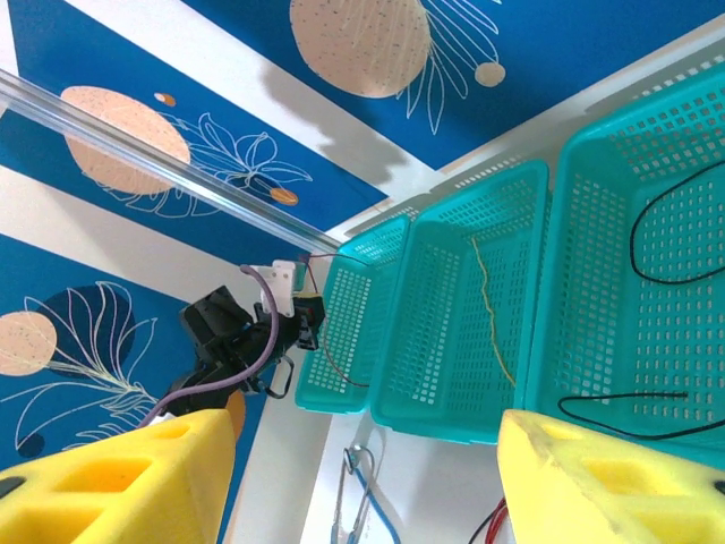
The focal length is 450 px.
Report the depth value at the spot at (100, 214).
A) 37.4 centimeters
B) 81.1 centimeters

B

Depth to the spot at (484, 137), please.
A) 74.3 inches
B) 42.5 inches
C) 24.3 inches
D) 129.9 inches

C

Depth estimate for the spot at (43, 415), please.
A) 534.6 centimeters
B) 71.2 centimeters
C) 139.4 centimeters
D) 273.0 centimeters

B

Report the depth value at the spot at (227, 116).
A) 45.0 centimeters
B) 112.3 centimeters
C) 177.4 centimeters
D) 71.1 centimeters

D

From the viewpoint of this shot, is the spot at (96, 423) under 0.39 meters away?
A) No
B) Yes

A

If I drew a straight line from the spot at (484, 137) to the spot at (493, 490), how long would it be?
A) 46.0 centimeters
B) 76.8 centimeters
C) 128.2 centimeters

A

